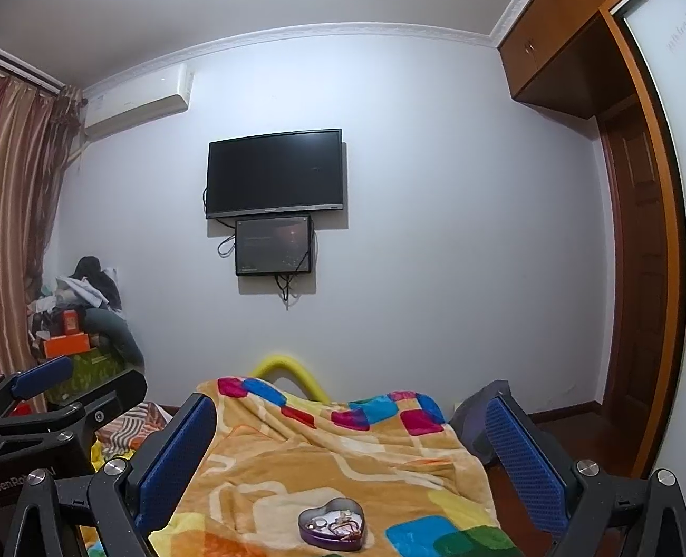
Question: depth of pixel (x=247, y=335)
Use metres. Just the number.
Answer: 1.69

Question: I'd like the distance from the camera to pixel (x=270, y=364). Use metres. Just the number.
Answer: 1.64

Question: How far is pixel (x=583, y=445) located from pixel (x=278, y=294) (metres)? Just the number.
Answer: 1.94

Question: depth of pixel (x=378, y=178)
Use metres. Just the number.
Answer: 1.66

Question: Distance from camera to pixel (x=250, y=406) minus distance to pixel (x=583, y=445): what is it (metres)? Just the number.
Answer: -0.44

